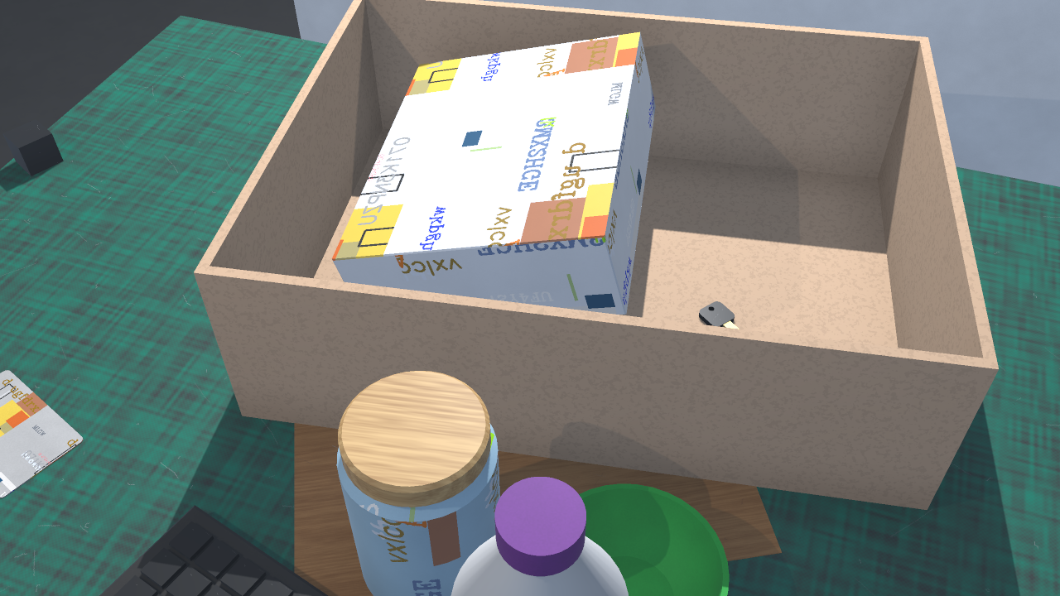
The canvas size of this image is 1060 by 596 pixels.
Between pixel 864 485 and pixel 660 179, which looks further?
pixel 660 179

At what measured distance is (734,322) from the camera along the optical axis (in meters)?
0.649

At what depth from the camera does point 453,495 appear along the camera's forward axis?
43.7cm

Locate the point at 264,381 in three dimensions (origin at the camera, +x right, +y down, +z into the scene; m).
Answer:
(-0.152, 0.048, 0.571)

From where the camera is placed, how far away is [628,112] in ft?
2.022

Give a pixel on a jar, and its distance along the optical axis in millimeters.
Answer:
[417,480], 428 millimeters

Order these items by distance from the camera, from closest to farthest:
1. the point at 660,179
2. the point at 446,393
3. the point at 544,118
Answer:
the point at 446,393, the point at 544,118, the point at 660,179

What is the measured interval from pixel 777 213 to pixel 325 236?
12.80 inches

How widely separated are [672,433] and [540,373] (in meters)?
0.082

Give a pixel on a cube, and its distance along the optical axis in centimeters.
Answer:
(33,147), 75.3 centimeters

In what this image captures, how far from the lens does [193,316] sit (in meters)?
0.658

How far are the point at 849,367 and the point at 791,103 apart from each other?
29.8 centimetres

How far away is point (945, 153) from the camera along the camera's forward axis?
1.915 feet

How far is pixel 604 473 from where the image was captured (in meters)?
0.569

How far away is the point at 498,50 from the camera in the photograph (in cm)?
73.1

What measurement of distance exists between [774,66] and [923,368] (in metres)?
0.302

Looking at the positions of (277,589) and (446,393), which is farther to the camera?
(277,589)

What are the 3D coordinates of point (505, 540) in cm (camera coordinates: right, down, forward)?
(-0.8, 7.8, 31.8)

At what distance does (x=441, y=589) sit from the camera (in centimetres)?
48.2
